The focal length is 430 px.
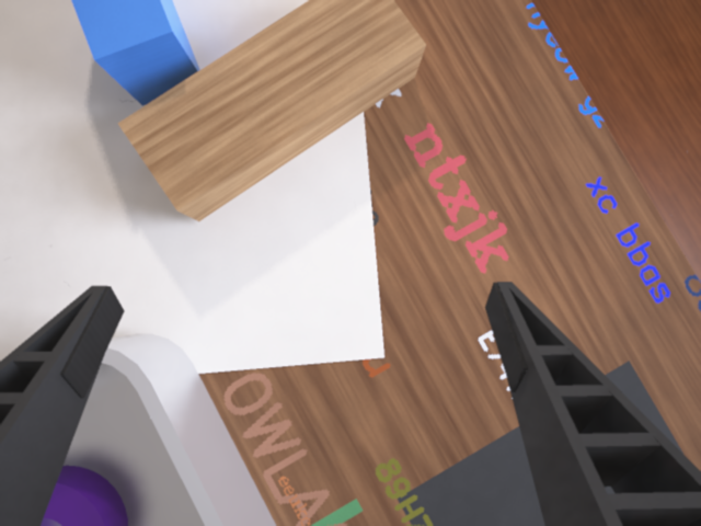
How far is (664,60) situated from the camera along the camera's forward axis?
900mm

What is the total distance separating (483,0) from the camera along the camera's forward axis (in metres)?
0.251

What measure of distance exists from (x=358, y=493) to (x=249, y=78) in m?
0.221

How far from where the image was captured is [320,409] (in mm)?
232

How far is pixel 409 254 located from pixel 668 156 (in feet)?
3.029

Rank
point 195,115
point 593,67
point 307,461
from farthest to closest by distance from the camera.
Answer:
point 593,67
point 307,461
point 195,115

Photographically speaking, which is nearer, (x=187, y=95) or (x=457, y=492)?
(x=187, y=95)

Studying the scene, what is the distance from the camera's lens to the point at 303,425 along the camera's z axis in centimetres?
23.1

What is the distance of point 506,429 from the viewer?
234 millimetres

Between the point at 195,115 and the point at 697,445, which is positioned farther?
the point at 697,445

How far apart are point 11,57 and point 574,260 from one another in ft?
1.100

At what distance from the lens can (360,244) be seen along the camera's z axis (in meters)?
0.238

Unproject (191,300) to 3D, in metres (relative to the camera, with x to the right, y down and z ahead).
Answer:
(-0.087, 0.021, 0.234)

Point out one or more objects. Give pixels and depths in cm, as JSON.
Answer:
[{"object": "block", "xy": [273, 99], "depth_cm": 21.0}]

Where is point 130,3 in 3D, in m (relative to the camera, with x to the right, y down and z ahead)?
(-0.100, -0.118, 0.196)

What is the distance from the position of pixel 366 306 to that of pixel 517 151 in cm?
12.3

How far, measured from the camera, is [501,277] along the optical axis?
0.240 metres

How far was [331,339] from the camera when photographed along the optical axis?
23.4cm
